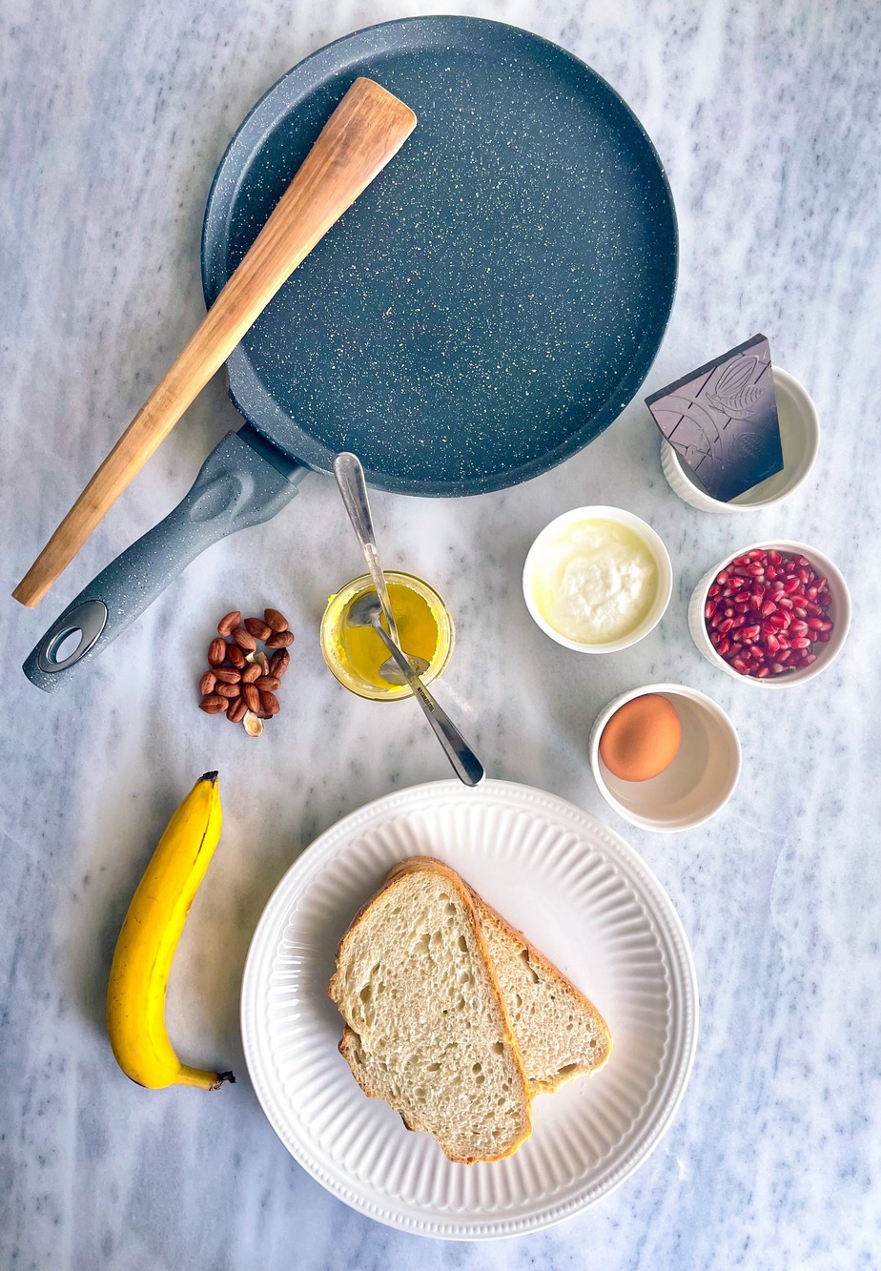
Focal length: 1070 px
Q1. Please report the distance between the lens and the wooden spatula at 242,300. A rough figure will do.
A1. ~58 cm

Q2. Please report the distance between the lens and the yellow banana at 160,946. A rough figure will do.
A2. ~64 cm

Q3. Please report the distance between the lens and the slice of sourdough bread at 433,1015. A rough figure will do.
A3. ~63 cm

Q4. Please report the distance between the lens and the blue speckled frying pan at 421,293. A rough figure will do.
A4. ~63 cm

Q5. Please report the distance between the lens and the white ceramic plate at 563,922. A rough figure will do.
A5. ~65 cm

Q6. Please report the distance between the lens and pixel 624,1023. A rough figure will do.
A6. ~65 cm

